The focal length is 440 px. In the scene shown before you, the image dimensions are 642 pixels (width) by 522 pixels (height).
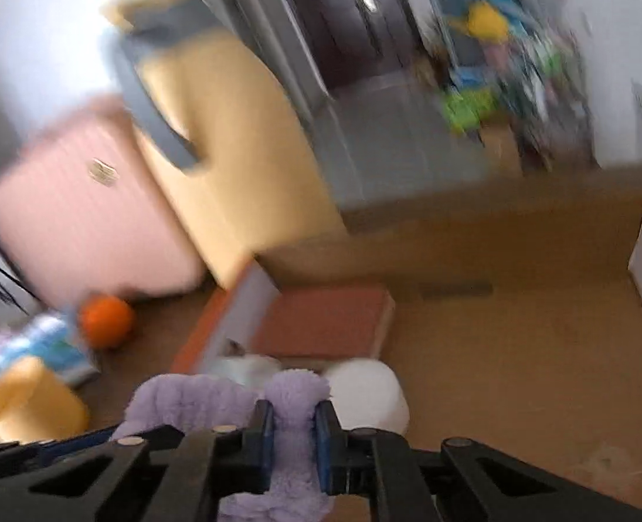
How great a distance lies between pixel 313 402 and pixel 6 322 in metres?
2.718

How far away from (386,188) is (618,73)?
1432 millimetres

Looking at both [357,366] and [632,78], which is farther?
[632,78]

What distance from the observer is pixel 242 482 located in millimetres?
93

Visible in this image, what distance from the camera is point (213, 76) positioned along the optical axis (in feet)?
1.032

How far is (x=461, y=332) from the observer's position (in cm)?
30.9

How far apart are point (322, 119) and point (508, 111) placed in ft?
7.188

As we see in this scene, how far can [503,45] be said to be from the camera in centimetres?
191.5

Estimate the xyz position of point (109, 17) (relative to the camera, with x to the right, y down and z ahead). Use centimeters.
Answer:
(-15.9, -19.6, 27.4)

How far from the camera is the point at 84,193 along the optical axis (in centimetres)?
42.4

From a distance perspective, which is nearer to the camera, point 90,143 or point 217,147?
point 217,147

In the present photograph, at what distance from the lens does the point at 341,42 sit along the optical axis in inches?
163.95

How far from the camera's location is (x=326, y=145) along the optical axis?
10.845ft

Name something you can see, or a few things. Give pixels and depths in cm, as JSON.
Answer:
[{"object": "flat reddish panel", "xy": [328, 322], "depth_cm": 32.6}, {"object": "white round plush", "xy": [369, 396], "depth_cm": 25.2}]

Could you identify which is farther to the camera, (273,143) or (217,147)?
(273,143)

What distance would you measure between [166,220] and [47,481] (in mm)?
390

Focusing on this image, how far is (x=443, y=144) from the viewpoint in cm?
255.8

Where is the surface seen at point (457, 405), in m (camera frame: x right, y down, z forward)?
(0.089, 0.091, 0.260)
